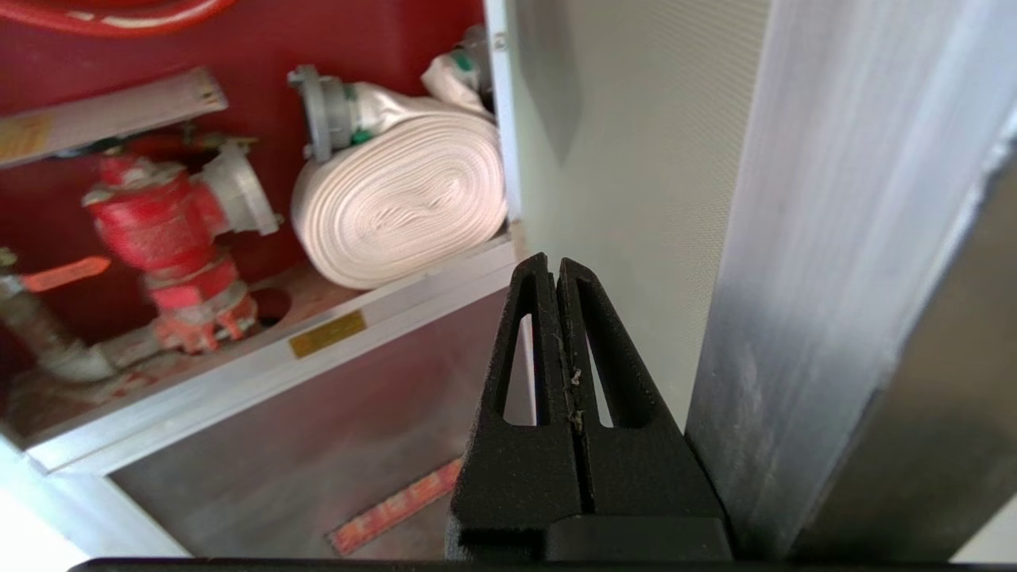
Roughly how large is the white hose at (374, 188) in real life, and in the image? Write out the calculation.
Real size ≈ 26.3 cm
Opposite edges: (301, 173), (503, 217)
Size in the image = √((503 − 301)² + (217 − 173)²) = 207 px
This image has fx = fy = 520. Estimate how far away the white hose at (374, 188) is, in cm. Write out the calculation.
Depth = focal length × real size / size in the image = 520 × 26.3 / 207 = 66.1 cm
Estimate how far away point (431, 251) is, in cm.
69.1
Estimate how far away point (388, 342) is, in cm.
69.3
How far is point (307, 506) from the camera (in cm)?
77.6
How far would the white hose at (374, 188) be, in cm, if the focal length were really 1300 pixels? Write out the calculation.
Depth = focal length × real size / size in the image = 1300 × 26.3 / 207 = 165.2 cm
